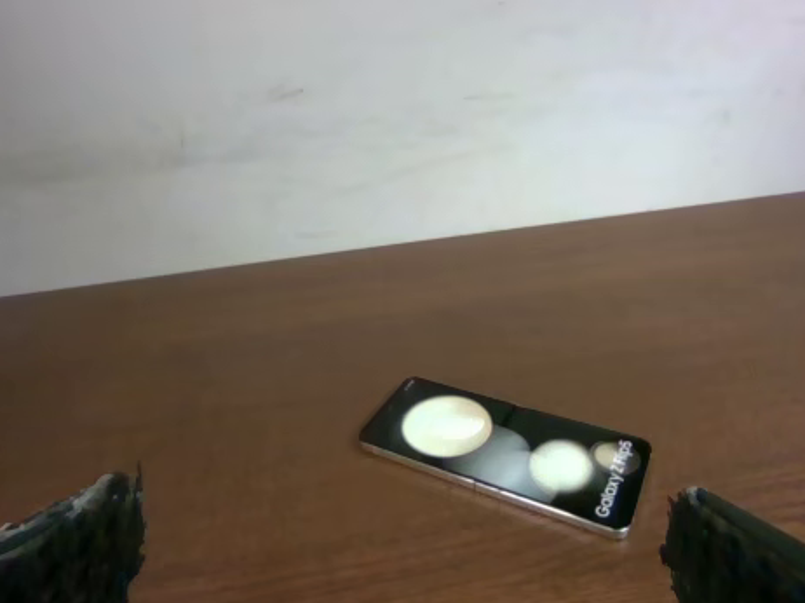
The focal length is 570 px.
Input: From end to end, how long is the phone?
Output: 16.6 cm
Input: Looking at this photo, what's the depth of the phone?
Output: 32.2 cm
